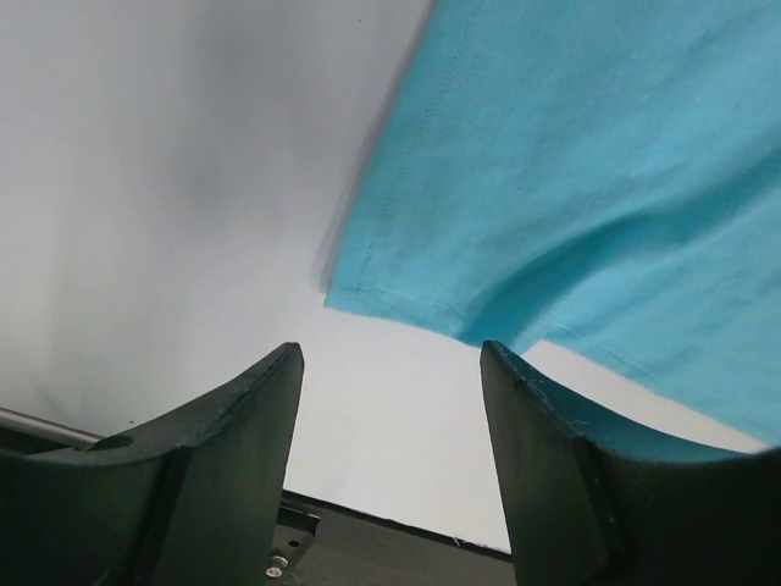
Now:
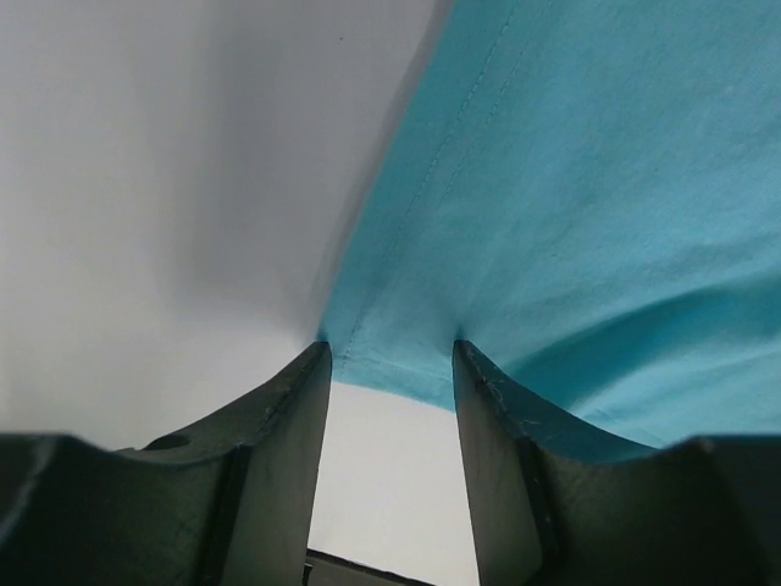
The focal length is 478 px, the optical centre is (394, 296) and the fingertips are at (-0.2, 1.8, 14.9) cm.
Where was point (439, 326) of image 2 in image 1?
[435, 255]
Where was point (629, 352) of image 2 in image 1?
[582, 266]
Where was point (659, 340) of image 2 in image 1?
[604, 253]
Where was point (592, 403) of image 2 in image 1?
[556, 310]
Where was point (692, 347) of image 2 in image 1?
[628, 256]
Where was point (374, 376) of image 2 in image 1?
[381, 305]
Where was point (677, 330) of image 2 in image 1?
[616, 245]
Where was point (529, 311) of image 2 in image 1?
[504, 238]
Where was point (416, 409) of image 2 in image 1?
[416, 335]
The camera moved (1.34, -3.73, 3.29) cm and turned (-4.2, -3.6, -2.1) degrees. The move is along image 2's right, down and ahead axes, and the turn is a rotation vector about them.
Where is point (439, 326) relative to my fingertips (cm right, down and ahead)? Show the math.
Match in image 1: (435, 255)
Lens distortion: small
With the camera's turn undone = (435, 255) rotated by (4.2, 3.6, 2.1) degrees = (468, 221)
Parallax in y = 221 − 326 = -105 px
Pixels from centre = 221 − 296 = -75 px
Depth = (focal length × move down − pixels from centre × move ahead) / parallax = (478 × (-3.73) − (-75) × 3.29) / (-105) = (-1782.94 − (-246.75)) / (-105) = -1536.19 / (-105) = 14.6 cm
Right of the camera = (x − centre x) × depth / focal length = (439 − 394) × 14.6 / 478 = 1.4 cm
Down from the camera = (y − centre y) × depth / focal length = (326 − 296) × 14.6 / 478 = 0.9 cm
From the fingertips = (right, down, depth) − fingertips = (1.4, 0.9, 14.6) − (-0.2, 1.8, 14.9) = (1.6, -0.9, -0.3) cm
Between the fingers? yes
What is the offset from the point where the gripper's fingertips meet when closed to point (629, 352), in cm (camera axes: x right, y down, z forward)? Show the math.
Match in image 1: (582, 266)
Lens distortion: small
With the camera's turn undone = (582, 266) rotated by (4.2, 3.6, 2.1) degrees = (621, 237)
Parallax in y = 237 − 352 = -115 px
Pixels from centre = 237 − 296 = -59 px
Depth = (focal length × move down − pixels from centre × move ahead) / parallax = (478 × (-3.73) − (-59) × 3.29) / (-115) = (-1782.94 − (-194.11)) / (-115) = -1588.83 / (-115) = 13.8 cm
Right of the camera = (x − centre x) × depth / focal length = (629 − 394) × 13.8 / 478 = 6.8 cm
Down from the camera = (y − centre y) × depth / focal length = (352 − 296) × 13.8 / 478 = 1.6 cm
From the fingertips = (right, down, depth) − fingertips = (6.8, 1.6, 13.8) − (-0.2, 1.8, 14.9) = (7.0, -0.2, -1.1) cm
Between the fingers? no
